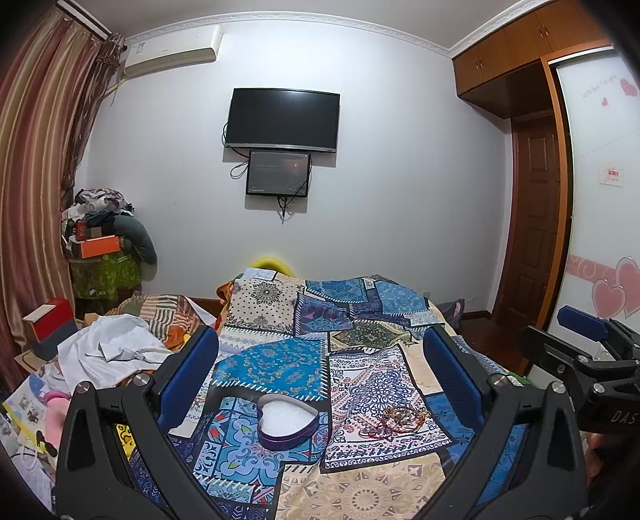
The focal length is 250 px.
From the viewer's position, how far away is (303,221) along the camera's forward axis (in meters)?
1.64

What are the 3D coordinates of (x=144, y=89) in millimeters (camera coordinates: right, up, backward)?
(-1420, 1350, -1228)

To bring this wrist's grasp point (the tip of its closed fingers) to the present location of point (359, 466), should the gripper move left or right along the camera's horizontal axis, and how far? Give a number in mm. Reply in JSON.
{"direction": "right", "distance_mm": 46}

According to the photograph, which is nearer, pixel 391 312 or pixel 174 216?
pixel 391 312

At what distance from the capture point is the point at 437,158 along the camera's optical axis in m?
1.67

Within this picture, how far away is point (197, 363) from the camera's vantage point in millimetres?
87

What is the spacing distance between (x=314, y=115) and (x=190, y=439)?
1.70 m

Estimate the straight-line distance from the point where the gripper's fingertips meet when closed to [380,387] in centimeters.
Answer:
32.4

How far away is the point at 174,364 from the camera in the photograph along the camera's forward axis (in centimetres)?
7.6

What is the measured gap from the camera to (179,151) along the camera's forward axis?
1408 mm

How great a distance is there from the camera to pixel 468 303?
2.01 meters

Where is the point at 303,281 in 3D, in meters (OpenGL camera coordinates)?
(-0.078, -0.103, -1.058)

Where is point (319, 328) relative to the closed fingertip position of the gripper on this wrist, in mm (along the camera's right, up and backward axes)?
(-6, -198, -656)

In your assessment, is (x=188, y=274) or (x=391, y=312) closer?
(x=391, y=312)

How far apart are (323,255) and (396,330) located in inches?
41.83

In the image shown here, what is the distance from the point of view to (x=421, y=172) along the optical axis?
1672mm

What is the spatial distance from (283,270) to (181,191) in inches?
36.21

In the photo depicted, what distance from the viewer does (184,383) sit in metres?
0.07

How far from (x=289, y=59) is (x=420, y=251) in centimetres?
178.2

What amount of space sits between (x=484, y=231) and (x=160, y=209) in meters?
2.66

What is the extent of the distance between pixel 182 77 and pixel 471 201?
254.7cm

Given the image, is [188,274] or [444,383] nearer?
[444,383]

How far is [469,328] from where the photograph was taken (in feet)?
6.15

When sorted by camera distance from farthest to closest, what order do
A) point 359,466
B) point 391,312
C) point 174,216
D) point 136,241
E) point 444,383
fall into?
1. point 174,216
2. point 136,241
3. point 391,312
4. point 359,466
5. point 444,383

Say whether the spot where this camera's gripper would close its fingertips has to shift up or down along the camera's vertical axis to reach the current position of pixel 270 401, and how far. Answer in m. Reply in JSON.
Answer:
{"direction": "down", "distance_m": 0.205}

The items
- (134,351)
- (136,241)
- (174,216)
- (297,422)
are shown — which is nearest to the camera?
(297,422)

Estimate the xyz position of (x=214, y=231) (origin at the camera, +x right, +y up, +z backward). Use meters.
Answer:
(-0.727, 0.181, -1.567)
